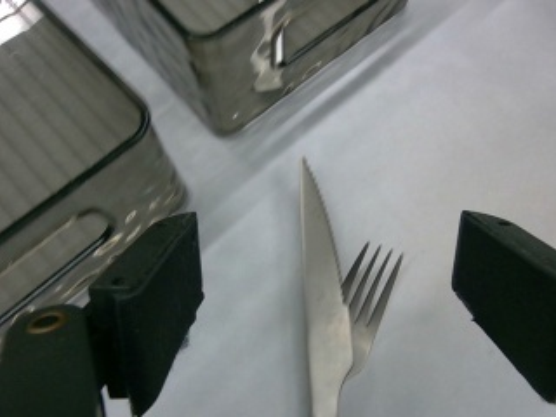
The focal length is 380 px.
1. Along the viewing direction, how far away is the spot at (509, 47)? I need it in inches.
around 8.8 inches
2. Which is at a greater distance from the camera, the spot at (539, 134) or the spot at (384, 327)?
the spot at (539, 134)
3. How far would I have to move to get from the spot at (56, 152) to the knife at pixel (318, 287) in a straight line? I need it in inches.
around 5.9 inches
